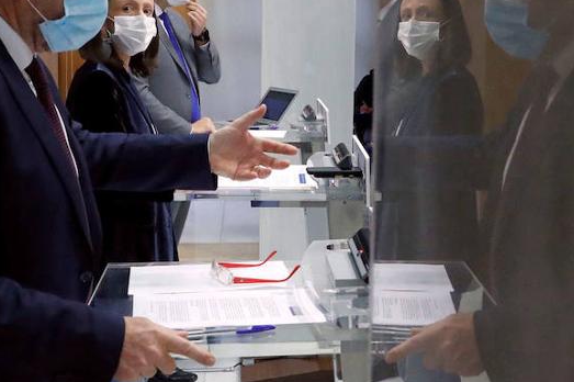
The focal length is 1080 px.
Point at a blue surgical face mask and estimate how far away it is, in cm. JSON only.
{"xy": [74, 14], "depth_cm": 201.1}
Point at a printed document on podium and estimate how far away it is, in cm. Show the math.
Location: (228, 309)
Opposite edges: (133, 309), (321, 310)
Size in pixels = √((321 − 133)² + (310 − 309)²) = 188 px
True size ≈ 31.7 cm
Depth = focal length × true size ÷ size in pixels = 1080 × 31.7 ÷ 188 = 182.1 cm
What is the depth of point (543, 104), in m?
0.88
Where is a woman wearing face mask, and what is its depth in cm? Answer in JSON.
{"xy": [123, 243], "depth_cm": 310.5}
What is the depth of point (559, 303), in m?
0.88
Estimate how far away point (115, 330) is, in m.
1.65
